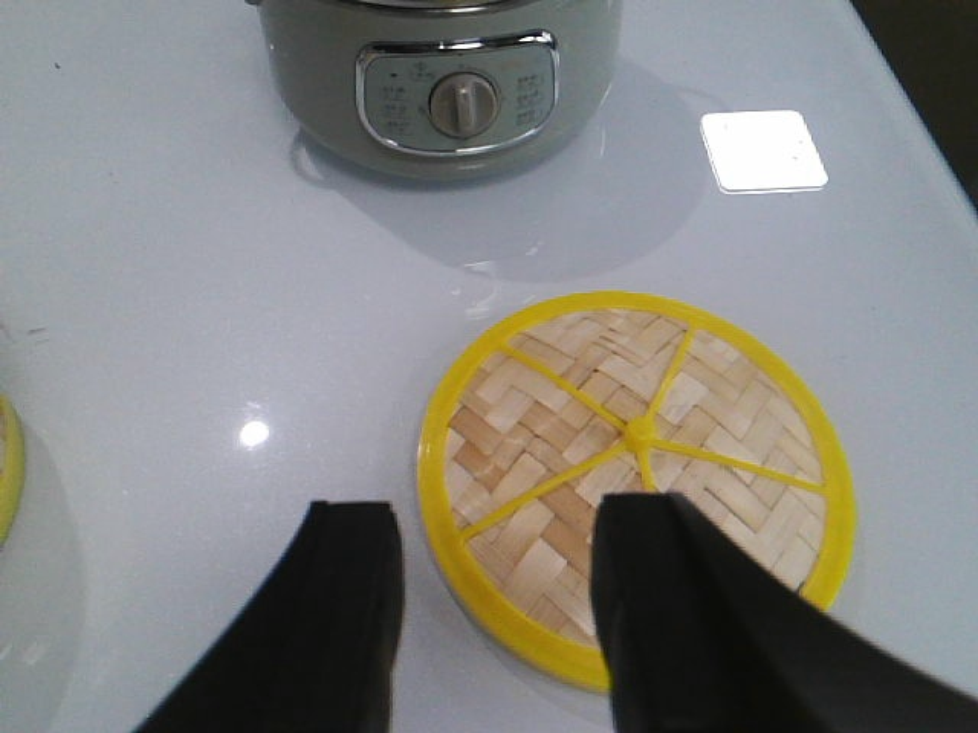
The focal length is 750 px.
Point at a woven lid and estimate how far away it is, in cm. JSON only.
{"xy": [596, 396], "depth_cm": 39.1}
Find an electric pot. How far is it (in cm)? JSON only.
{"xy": [446, 90], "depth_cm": 43.5}
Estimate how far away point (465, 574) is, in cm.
35.5
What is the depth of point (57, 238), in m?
0.500
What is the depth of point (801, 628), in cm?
7.3
